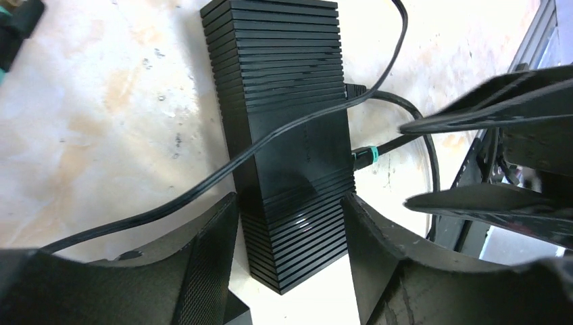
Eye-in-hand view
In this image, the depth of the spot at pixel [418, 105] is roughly 26 centimeters.
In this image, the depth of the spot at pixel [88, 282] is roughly 4 centimeters.
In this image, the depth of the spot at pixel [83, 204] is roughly 11 centimeters.
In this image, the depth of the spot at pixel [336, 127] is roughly 16 centimeters.
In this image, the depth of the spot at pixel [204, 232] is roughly 9 centimeters.
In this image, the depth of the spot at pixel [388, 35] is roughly 23 centimeters.
